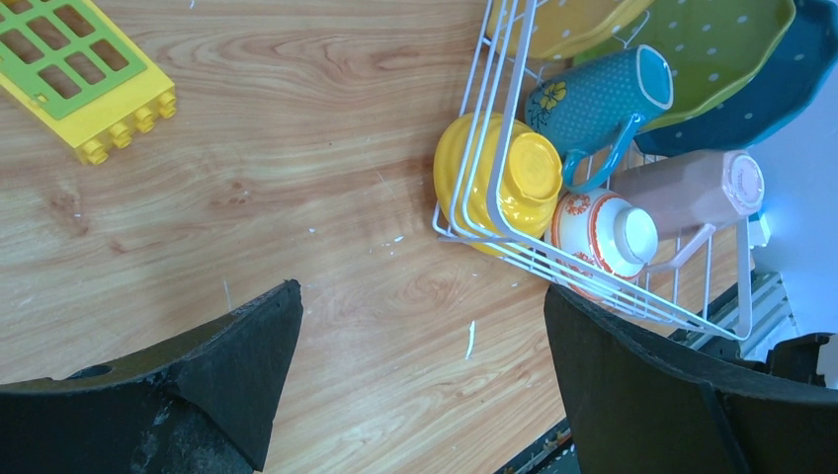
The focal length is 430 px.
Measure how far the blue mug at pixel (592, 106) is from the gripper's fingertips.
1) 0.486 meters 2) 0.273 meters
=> 2) 0.273 meters
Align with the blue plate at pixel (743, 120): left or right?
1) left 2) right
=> 2) right
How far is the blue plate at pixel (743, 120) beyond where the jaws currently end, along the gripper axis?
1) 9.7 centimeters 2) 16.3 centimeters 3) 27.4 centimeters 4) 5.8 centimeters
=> 3) 27.4 centimeters
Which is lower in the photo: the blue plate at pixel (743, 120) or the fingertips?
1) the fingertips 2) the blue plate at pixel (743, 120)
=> 1) the fingertips
